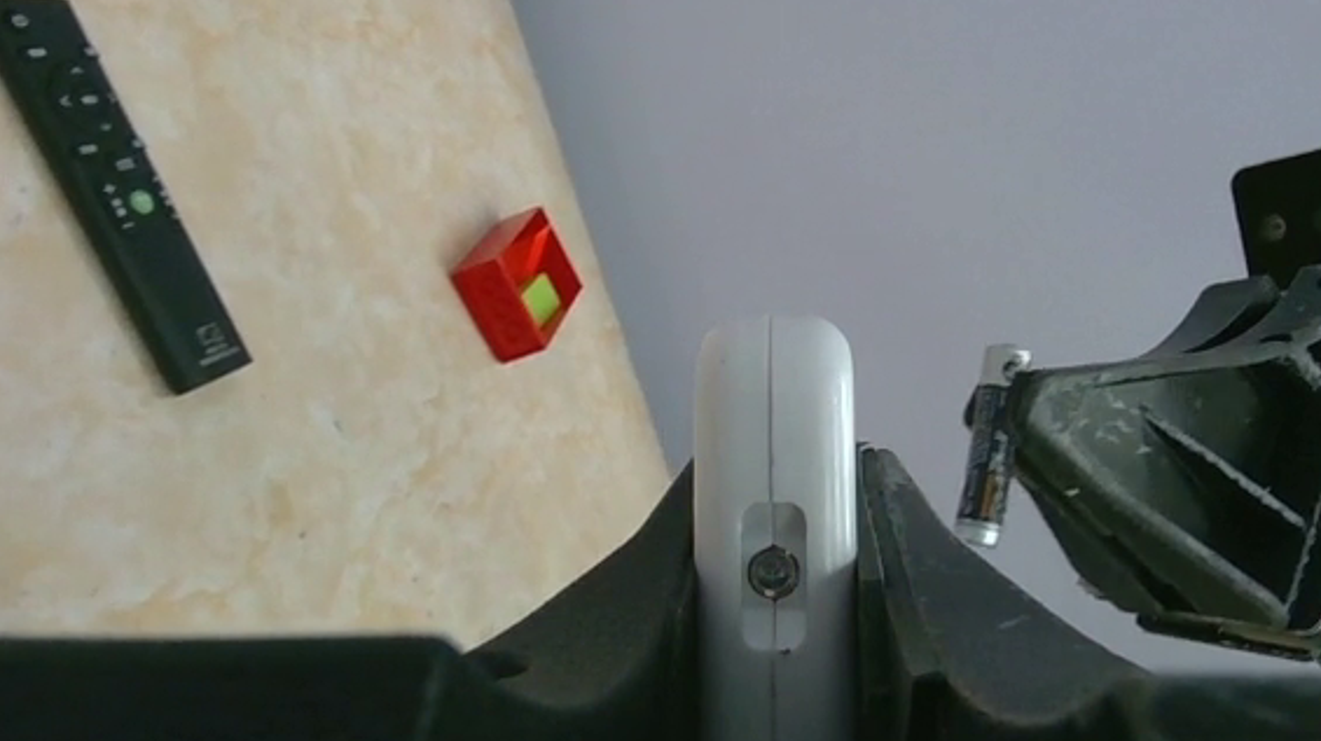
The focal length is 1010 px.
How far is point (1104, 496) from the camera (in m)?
0.216
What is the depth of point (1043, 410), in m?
0.210
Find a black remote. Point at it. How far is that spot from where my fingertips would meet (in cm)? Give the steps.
Where the fingertips would meet: at (797, 473), depth ≈ 14.9 cm
Black remote: at (26, 24), depth ≈ 35.2 cm
Forward = object depth − fingertip depth = 35.2 − 14.9 = 20.3 cm
Right of the fingertips ≈ -27.2 cm
Down from the fingertips ≈ -13.1 cm
Straight-line distance = √(forward² + right² + down²) = √(20.3² + (-27.2)² + (-13.1)²) = 36.4 cm
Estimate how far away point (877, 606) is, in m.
0.106
